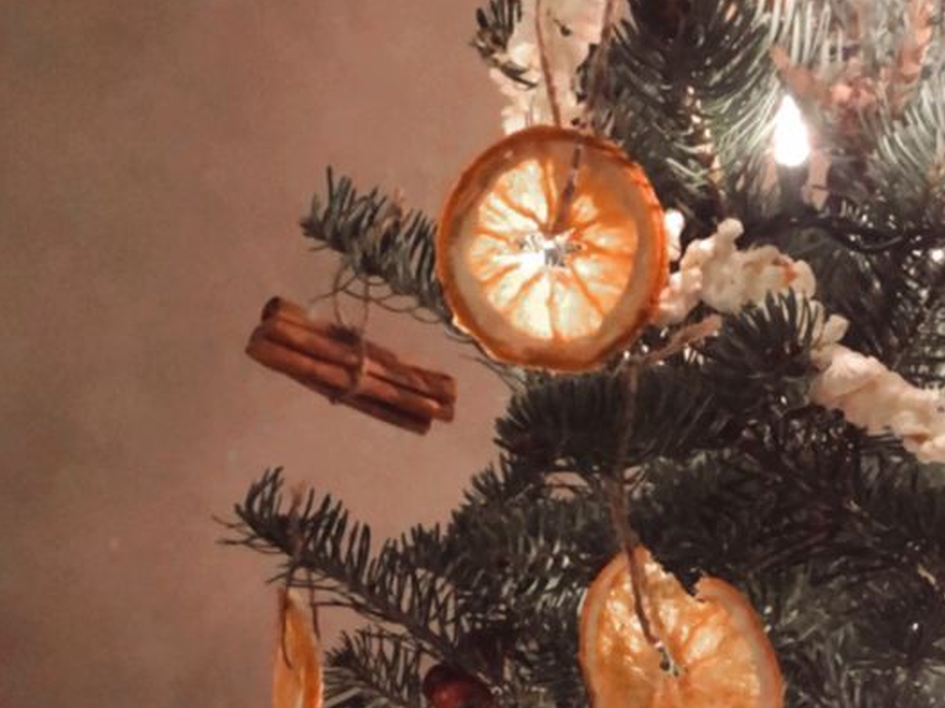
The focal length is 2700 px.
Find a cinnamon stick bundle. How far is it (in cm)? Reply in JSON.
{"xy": [349, 369], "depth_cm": 89.6}
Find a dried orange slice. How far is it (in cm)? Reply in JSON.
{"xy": [680, 681], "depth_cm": 76.3}
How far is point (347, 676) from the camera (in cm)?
97.0
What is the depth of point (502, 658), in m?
0.910
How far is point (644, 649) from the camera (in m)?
0.770
